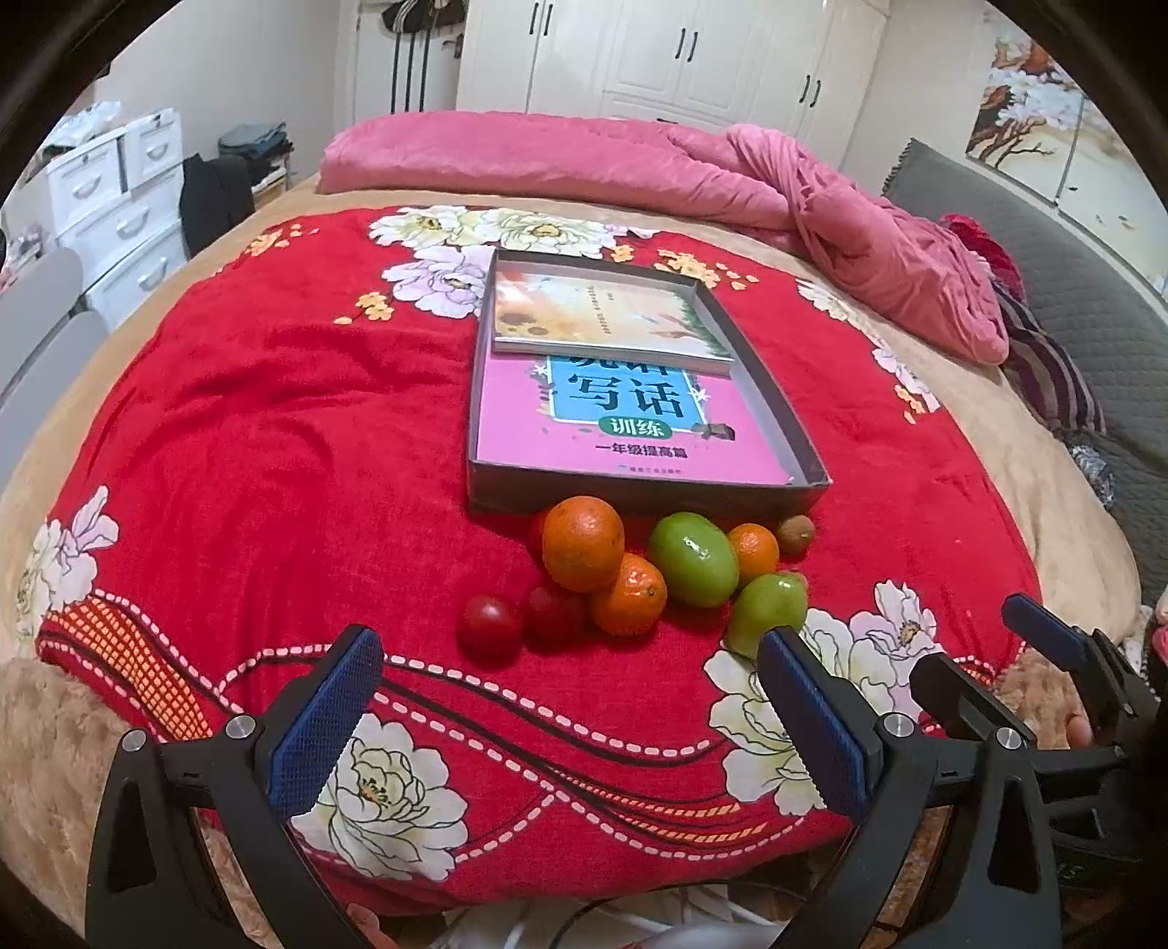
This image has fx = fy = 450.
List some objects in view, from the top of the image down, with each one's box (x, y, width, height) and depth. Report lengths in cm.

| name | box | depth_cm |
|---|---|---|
| pink blanket | [320, 112, 688, 253] | 68.7 |
| black shallow box | [467, 250, 364, 273] | 22.7 |
| yellow book | [493, 269, 241, 106] | 38.5 |
| orange fruit | [542, 496, 83, 97] | 18.7 |
| green mango | [647, 512, 92, 96] | 21.6 |
| brown kiwi | [776, 515, 39, 45] | 25.3 |
| orange fruit | [728, 523, 52, 65] | 23.4 |
| orange fruit | [588, 553, 79, 84] | 20.2 |
| green mango | [723, 572, 85, 89] | 20.4 |

